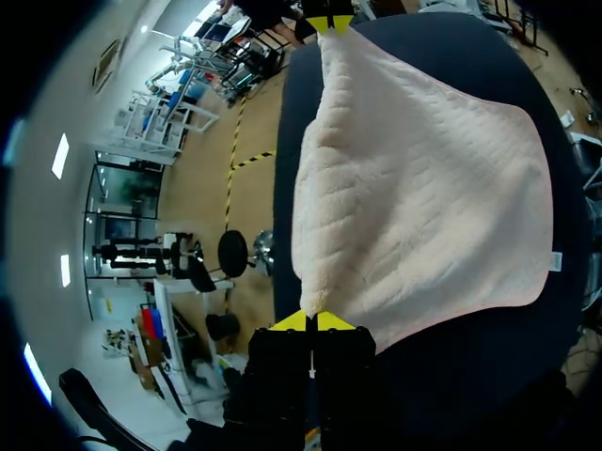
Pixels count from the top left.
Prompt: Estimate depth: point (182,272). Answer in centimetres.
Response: It's 202.0 cm away.

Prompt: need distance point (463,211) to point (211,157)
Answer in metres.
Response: roughly 2.444 m

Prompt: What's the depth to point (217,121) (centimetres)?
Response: 206.6 cm or so.

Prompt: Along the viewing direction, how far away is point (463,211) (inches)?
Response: 6.0 in.

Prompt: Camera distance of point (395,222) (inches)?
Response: Its depth is about 5.9 in.

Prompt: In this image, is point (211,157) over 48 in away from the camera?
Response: yep

